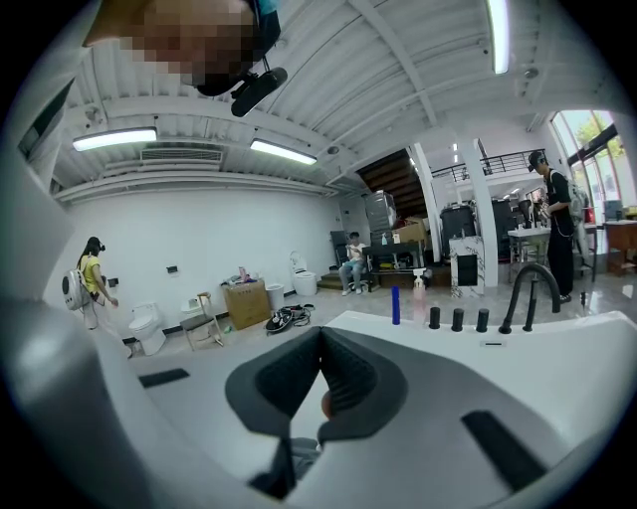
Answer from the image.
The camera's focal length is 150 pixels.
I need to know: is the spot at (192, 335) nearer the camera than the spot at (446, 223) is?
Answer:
yep
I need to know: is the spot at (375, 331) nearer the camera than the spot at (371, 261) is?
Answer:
yep
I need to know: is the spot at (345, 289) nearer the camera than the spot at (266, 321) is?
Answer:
nope
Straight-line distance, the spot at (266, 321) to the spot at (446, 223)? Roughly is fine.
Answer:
about 358 centimetres
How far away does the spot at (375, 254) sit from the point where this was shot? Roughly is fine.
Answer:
about 263 centimetres
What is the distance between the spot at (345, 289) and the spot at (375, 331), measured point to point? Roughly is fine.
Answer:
about 229 centimetres
